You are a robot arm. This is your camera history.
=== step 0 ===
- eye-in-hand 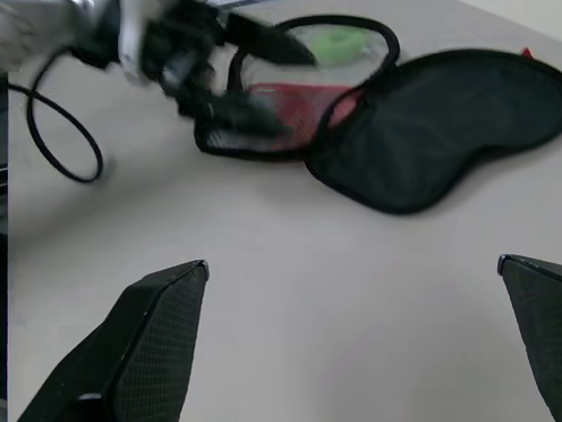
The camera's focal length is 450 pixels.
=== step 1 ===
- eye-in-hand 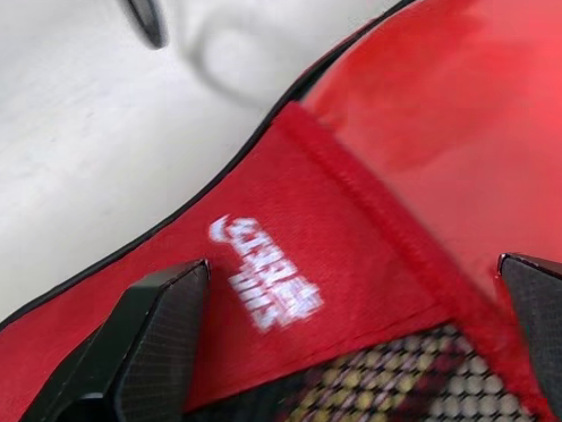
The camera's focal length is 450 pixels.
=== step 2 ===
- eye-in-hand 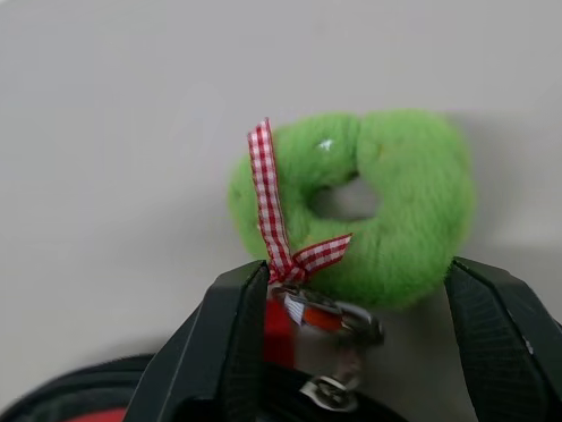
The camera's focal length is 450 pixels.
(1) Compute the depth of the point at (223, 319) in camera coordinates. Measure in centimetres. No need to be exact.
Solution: 7 cm
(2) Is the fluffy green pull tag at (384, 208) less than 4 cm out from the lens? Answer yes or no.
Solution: No
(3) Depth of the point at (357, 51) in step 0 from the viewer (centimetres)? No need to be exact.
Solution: 49 cm
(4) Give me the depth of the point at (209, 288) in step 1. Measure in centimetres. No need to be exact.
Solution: 10 cm
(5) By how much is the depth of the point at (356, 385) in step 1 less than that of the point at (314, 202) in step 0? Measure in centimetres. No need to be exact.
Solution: 22 cm
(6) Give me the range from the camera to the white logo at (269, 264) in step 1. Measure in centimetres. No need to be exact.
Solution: 11 cm
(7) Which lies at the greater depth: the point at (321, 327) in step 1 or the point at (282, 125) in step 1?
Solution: The point at (282, 125) in step 1
